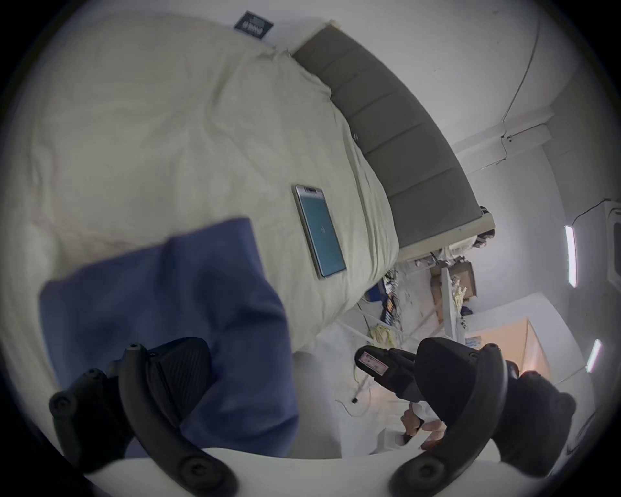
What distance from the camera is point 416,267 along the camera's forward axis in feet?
9.022

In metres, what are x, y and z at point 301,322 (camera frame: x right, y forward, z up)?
(-0.013, 0.248, -0.104)

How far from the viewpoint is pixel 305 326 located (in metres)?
0.253

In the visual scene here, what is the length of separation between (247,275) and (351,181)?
394 mm

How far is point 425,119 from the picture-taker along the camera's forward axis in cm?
39.7

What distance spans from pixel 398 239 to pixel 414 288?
2.274 meters

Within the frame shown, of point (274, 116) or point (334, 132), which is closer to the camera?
point (274, 116)

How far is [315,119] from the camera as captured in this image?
16.98 inches

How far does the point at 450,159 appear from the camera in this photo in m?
0.390

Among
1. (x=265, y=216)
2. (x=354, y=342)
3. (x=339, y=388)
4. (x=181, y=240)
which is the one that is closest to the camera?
(x=181, y=240)

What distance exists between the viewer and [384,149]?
0.500 meters

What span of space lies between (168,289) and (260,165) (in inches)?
8.46

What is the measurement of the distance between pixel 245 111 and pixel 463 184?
0.569 meters

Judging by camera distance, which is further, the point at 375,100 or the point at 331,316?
the point at 375,100

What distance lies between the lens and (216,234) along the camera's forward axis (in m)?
0.179

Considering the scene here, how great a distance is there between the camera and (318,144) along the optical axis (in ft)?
1.317

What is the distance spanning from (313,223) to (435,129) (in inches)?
19.14

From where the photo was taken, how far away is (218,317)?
158 mm

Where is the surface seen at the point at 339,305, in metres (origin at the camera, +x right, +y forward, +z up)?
(0.053, 0.327, -0.104)

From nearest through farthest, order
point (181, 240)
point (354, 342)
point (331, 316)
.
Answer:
point (181, 240) < point (331, 316) < point (354, 342)

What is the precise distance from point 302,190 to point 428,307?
3.487 m

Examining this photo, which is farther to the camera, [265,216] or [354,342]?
[354,342]

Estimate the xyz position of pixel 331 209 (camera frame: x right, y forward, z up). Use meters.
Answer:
(0.040, 0.365, 0.080)
